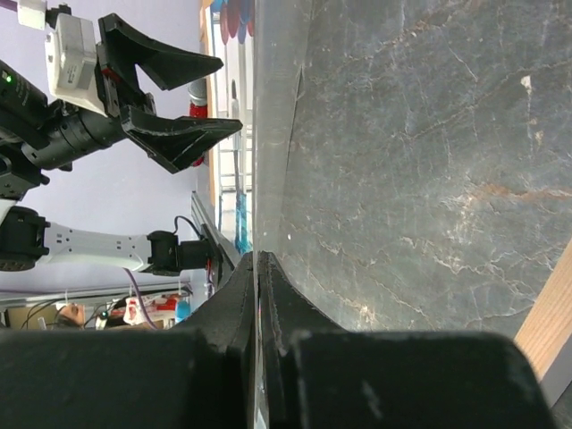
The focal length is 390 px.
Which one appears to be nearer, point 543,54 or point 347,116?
point 543,54

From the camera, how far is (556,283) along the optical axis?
0.16 m

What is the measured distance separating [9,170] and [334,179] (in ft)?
1.04

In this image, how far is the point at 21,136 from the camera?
338mm

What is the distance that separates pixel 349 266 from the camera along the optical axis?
31.6 cm

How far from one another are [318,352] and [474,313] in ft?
0.65

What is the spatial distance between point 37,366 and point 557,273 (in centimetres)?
18.6

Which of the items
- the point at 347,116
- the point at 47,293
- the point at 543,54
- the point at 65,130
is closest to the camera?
the point at 543,54

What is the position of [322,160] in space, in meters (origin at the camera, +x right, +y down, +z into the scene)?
(0.032, -0.049, 0.351)

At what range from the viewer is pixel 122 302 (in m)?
1.26

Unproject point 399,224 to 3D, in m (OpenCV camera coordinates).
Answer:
(0.073, 0.007, 0.254)

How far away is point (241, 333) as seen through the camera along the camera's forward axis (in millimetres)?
74

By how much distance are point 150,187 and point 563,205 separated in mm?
1017

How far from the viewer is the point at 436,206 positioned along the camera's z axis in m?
0.22

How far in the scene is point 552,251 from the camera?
0.17m

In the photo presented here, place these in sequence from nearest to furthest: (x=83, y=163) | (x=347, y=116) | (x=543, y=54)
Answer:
1. (x=543, y=54)
2. (x=347, y=116)
3. (x=83, y=163)

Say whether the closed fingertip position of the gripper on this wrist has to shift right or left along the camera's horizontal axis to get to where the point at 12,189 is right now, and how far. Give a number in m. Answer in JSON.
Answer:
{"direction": "left", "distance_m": 0.284}

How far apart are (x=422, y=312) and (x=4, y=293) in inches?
44.92

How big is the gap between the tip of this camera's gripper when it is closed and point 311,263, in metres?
0.23

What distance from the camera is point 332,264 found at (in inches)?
13.35

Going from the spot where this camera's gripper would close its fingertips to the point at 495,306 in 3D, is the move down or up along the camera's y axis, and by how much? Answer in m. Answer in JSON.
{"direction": "down", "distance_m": 0.026}

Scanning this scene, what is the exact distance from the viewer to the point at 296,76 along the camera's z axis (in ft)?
1.31

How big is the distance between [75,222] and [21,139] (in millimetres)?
739

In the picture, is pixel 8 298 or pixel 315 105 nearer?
pixel 315 105

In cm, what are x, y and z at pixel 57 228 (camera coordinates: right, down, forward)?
(-38.4, 2.3, 62.4)

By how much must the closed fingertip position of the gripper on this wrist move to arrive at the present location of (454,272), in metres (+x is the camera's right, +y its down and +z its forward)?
(0.101, 0.014, 0.065)

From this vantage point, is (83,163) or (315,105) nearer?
(315,105)
